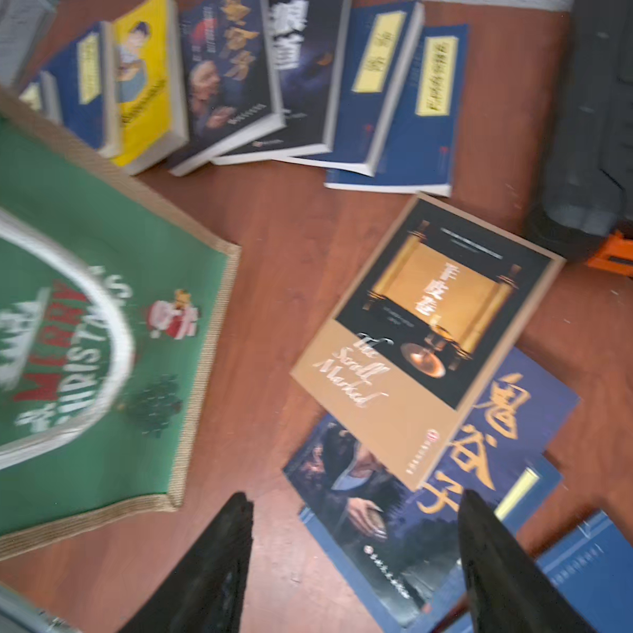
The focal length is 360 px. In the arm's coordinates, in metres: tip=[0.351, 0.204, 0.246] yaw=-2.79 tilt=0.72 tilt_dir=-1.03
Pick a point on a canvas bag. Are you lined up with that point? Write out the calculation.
Canvas bag: at (112, 219)
Going straight down, the gripper lands at: (405, 443)
Offset right in the picture ≈ -0.203 m
Offset up in the picture ≈ 0.150 m
Picture right, in the arm's axes = (cos(yaw), sin(yaw)) = (cos(-2.79), sin(-2.79)) = (-0.939, -0.344)
Picture up, in the arm's axes = (-sin(yaw), cos(yaw)) = (0.344, -0.939)
Move = offset right × picture right + offset up × picture up = -0.203 × (-0.939, -0.344) + 0.150 × (0.344, -0.939) = (0.242, -0.071) m
Goal = tip + move = (0.351, 0.204) + (0.242, -0.071) = (0.593, 0.133) m
Length of the move = √(0.242² + (-0.071)²) = 0.252 m
Lined up (within 0.02 m)? 0.252 ≥ 0.02, so no
